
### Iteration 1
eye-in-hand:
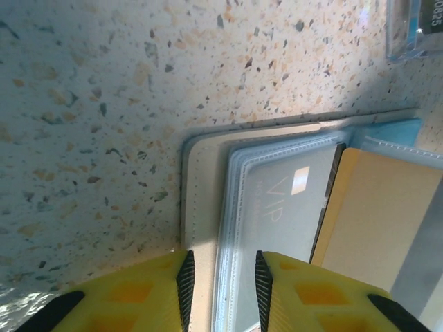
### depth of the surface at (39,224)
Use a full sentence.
The distance from the camera to the surface at (39,224) is 2.6 inches.

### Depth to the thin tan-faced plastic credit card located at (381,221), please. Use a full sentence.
In this image, the depth of the thin tan-faced plastic credit card located at (381,221) is roughly 4.5 inches.

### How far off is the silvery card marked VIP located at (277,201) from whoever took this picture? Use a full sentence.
The camera sees the silvery card marked VIP located at (277,201) at a depth of 3.9 inches.

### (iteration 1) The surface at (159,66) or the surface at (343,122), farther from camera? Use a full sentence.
Of the surface at (159,66) and the surface at (343,122), the more distant from the viewpoint is the surface at (343,122).


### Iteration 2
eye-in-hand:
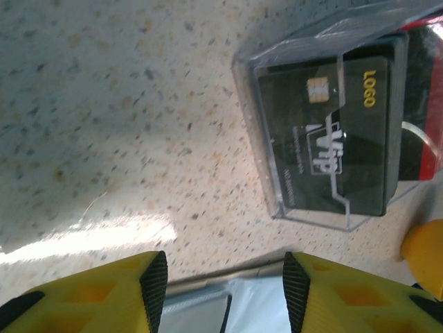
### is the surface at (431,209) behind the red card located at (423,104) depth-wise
Yes

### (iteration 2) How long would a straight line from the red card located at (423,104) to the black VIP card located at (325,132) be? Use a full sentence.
The direct distance between the red card located at (423,104) and the black VIP card located at (325,132) works out to 2.0 inches.

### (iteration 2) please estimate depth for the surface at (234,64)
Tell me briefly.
The camera depth at the surface at (234,64) is 5.2 inches.

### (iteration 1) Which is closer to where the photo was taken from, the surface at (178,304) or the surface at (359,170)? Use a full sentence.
Between the surface at (359,170) and the surface at (178,304), the nearer to the camera turns out to be the surface at (178,304).

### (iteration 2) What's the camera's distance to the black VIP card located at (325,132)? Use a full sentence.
The estimated depth of the black VIP card located at (325,132) from the camera is 5.0 inches.

